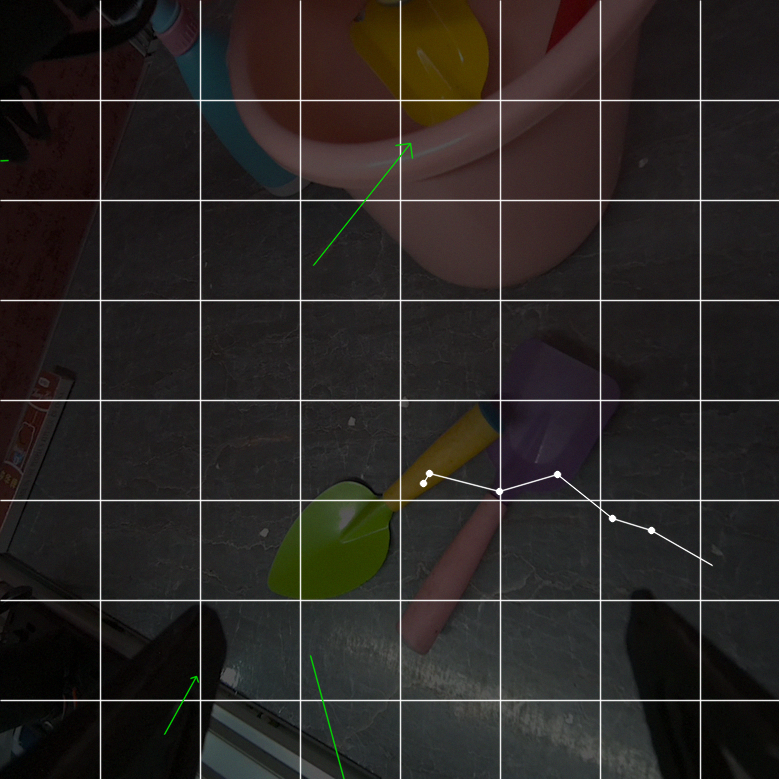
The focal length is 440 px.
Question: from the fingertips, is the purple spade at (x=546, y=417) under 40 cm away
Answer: Yes

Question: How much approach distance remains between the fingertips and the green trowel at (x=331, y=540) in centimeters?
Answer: 18.8 cm

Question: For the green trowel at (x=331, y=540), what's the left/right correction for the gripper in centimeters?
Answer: 7.1 cm to the left

